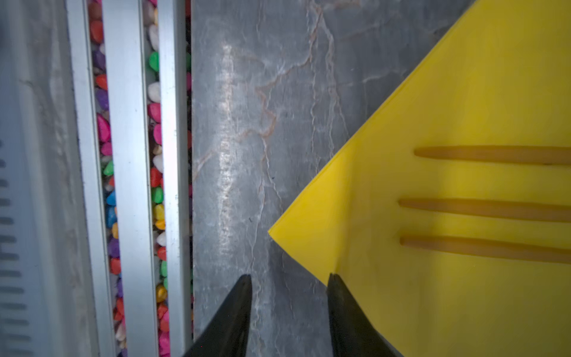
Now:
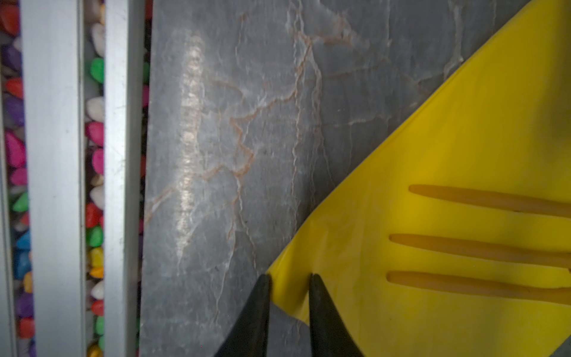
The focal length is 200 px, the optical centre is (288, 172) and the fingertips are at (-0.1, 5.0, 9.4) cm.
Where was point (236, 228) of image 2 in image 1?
[265, 184]
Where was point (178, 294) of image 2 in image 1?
[221, 241]
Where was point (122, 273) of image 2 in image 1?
[178, 223]
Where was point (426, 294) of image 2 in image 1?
[447, 258]
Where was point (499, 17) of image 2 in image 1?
out of view
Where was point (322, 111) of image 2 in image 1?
[336, 72]
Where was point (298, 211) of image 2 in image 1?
[319, 168]
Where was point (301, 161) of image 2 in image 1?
[319, 120]
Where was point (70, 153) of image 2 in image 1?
[139, 127]
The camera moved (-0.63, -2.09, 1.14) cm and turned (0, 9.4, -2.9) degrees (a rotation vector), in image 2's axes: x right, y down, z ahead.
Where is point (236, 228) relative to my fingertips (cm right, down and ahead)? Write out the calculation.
Match in image 1: (265, 184)
Lens distortion: small
Without the rotation = (265, 184) rotated by (0, -9.4, 2.9) degrees = (230, 182)
Parallax in y = 182 - 228 = -46 px
Pixels from centre = 182 - 172 = 10 px
Depth = (focal length · move down - pixels from centre · move ahead) / parallax = (200 · (-2.09) - 10 · 1.14) / (-46) = (-418 - 11.4) / (-46) = -429.4 / (-46) = 9.3 cm
Right of the camera = (x - centre x) · depth / focal length = (236 - 288) · 9.3 / 200 = -2.4 cm
Down from the camera = (y - centre y) · depth / focal length = (228 - 172) · 9.3 / 200 = 2.6 cm
From the fingertips = (right, down, depth) - fingertips = (-2.4, 2.6, 9.3) - (-0.1, 5.0, 9.4) = (-2.3, -2.4, -0.1) cm
Between the fingers? no
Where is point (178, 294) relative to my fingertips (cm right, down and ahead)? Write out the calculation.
Match in image 1: (221, 241)
Lens distortion: small
Without the rotation = (221, 241) rotated by (0, -9.4, 2.9) degrees = (178, 242)
Parallax in y = 242 - 294 = -52 px
Pixels from centre = 242 - 172 = 70 px
Depth = (focal length · move down - pixels from centre · move ahead) / parallax = (200 · (-2.09) - 70 · 1.14) / (-52) = (-418 - 79.8) / (-52) = -497.8 / (-52) = 9.6 cm
Right of the camera ≈ -5.3 cm
Down from the camera ≈ 5.5 cm
From the fingertips = (right, down, depth) - fingertips = (-5.3, 5.5, 9.6) - (-0.1, 5.0, 9.4) = (-5.2, 0.5, 0.2) cm
Between the fingers? no
